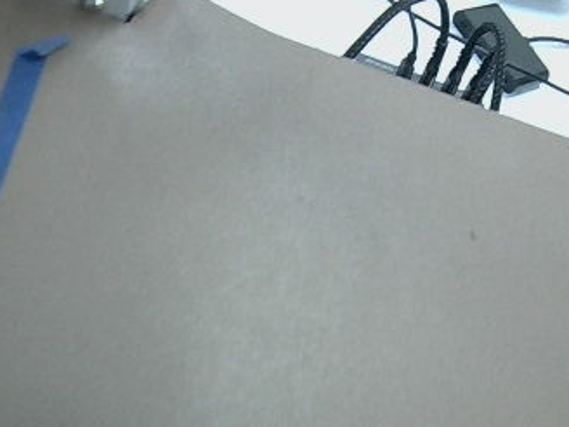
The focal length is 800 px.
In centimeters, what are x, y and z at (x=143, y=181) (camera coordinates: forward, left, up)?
(29.4, 4.9, 1.1)

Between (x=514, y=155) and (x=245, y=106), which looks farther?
(x=514, y=155)

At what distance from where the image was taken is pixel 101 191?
0.286 m

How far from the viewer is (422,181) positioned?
345 millimetres

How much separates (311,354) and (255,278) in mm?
34

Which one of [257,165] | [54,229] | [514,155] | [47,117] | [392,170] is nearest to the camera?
[54,229]

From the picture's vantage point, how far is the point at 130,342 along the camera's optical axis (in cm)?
25.9

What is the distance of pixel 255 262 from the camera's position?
0.959 ft

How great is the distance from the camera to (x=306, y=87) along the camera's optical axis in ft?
1.150

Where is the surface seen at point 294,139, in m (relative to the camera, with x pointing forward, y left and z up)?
(0.332, -0.004, 0.030)

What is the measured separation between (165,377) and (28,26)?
14.3 centimetres

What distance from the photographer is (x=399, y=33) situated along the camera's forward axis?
53.5 centimetres

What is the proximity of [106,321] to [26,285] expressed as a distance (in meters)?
0.026

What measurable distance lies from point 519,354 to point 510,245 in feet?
0.176

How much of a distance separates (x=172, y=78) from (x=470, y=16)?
0.333 metres

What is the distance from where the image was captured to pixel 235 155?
316 millimetres

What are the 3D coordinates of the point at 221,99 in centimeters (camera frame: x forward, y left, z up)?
(32.9, 2.5, 4.5)

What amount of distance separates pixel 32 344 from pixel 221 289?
6.4cm

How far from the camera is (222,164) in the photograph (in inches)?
12.25

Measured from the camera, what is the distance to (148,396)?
0.824 feet

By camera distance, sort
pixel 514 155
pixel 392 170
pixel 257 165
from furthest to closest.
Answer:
pixel 514 155
pixel 392 170
pixel 257 165

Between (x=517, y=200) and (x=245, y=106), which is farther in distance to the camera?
(x=517, y=200)
